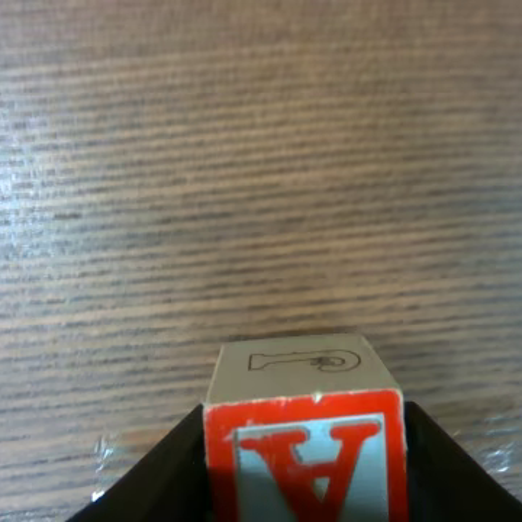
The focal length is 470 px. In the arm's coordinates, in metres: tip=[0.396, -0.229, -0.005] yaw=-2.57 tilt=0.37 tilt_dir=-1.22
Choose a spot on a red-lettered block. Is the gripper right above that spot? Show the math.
Red-lettered block: at (305, 399)
Spot straight below the gripper: (307, 428)
Error right in the image ≈ -0.003 m
Error up in the image ≈ 0.016 m
Image right, in the arm's axes = (cos(yaw), sin(yaw)) = (cos(-2.57), sin(-2.57)) = (-0.841, -0.541)
Image up, in the arm's axes = (-sin(yaw), cos(yaw)) = (0.541, -0.841)
Move = error right × image right + error up × image up = -0.003 × (-0.841, -0.541) + 0.016 × (0.541, -0.841) = (0.011, -0.012) m
Target = tip + move = (0.396, -0.229) + (0.011, -0.012) = (0.407, -0.241) m
Distance to move = √(0.011² + (-0.012)²) = 0.016 m
Lined up (within 0.02 m)? 0.016 < 0.02, so yes
